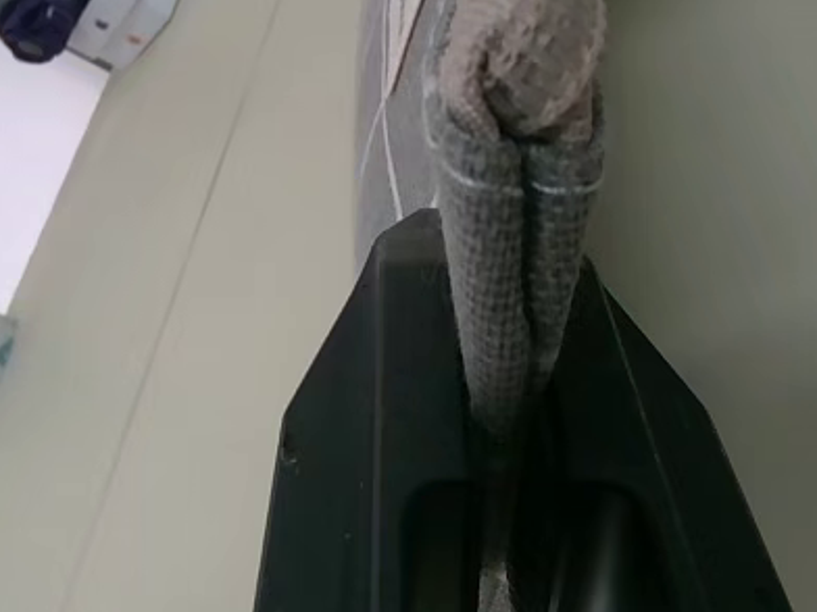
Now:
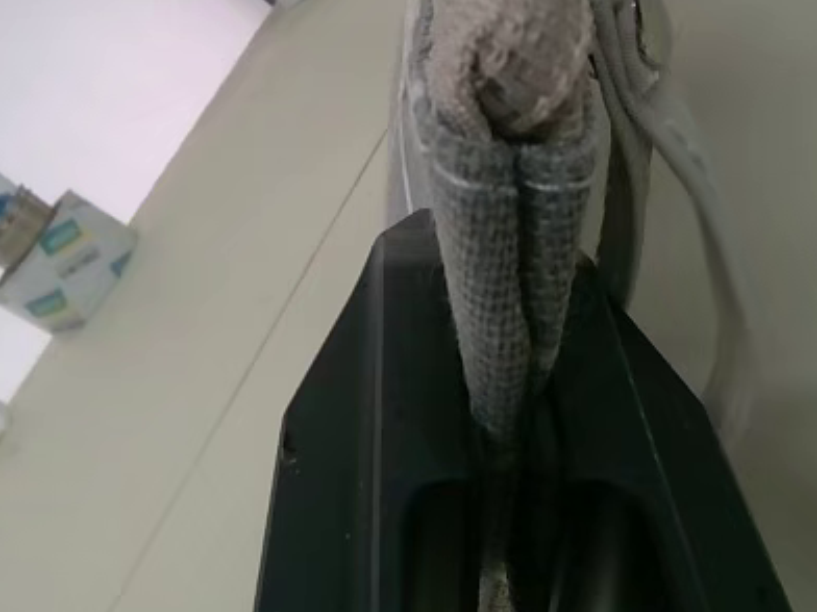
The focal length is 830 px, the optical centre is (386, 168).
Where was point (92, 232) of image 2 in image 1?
out of view
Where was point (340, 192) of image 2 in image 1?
[198, 226]
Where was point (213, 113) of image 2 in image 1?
[69, 186]
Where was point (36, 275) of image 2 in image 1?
out of view
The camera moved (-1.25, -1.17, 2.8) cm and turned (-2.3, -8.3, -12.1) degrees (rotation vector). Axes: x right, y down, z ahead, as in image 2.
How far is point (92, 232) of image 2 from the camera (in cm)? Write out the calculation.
In image 1: out of view, so can't triangulate
Depth ≈ 56.9 cm
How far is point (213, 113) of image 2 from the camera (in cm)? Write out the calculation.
In image 1: (69, 186)
Lens distortion: small
With the camera's turn undone = (69, 186) rotated by (2.3, 8.3, 12.1) degrees = (206, 101)
Parallax in y = 101 − 113 = -12 px
Pixels from centre = 101 − 168 = -67 px
Depth = (focal length × move down − pixels from centre × move ahead) / parallax = (830 × (-1.17) − (-67) × 2.8) / (-12) = (-971.1 − (-187.6)) / (-12) = -783.5 / (-12) = 65.3 cm
